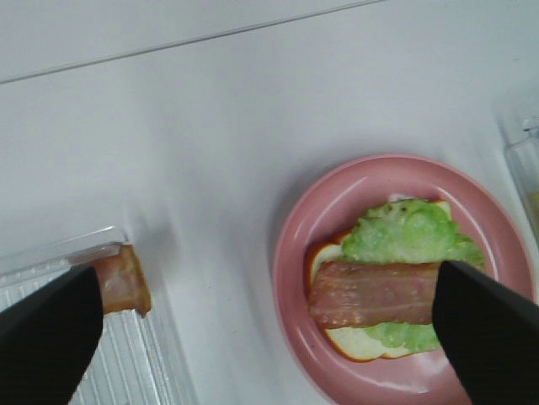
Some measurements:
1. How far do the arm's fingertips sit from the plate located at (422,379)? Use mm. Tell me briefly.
Measured from the fingertips, the plate located at (422,379) is 274 millimeters away.
